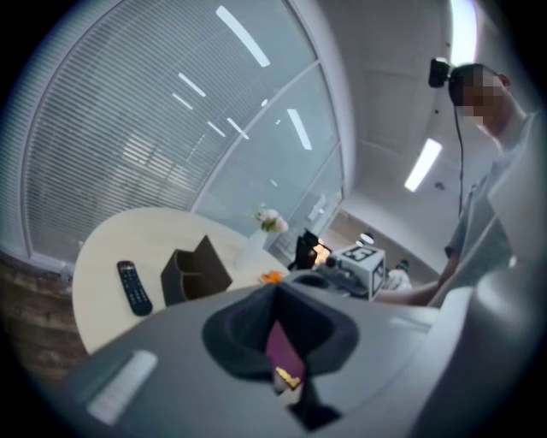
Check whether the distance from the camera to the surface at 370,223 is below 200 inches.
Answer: Yes.
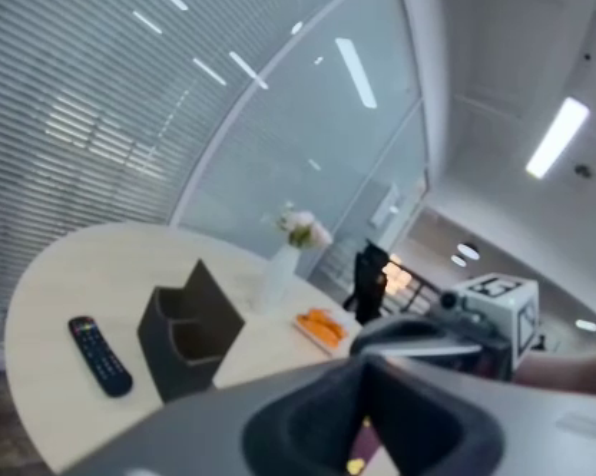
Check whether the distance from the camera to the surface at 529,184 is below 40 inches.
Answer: No.
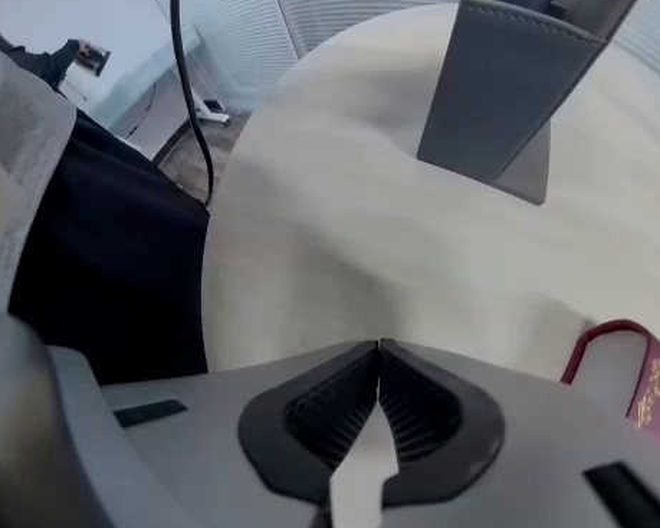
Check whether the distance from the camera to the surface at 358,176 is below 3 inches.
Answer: No.
